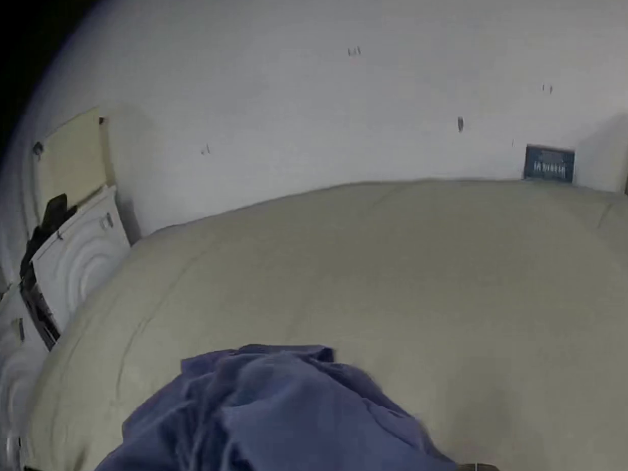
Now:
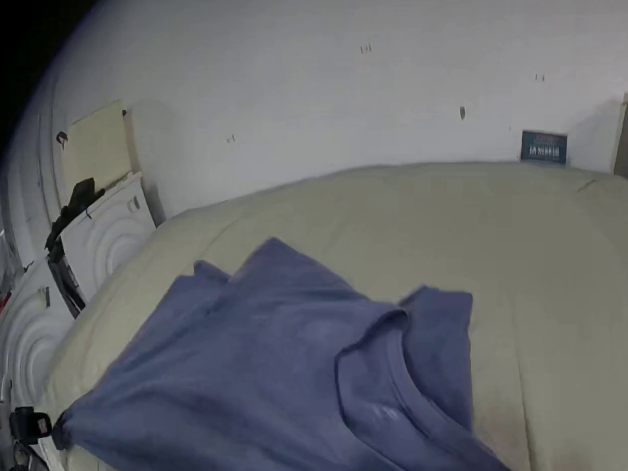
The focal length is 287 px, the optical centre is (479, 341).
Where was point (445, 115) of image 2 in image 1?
[441, 127]
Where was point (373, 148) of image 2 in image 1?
[359, 163]
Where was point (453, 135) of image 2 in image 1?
[448, 149]
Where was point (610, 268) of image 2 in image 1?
out of view
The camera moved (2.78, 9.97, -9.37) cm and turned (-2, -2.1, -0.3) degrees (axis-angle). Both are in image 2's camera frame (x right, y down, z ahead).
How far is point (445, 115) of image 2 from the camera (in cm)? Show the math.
In image 1: (441, 127)
Lens distortion: too large to triangulate
Depth by eye ≈ 81.5 cm
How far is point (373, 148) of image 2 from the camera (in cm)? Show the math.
In image 1: (359, 163)
Lens distortion: too large to triangulate
Depth by eye ≈ 86.1 cm
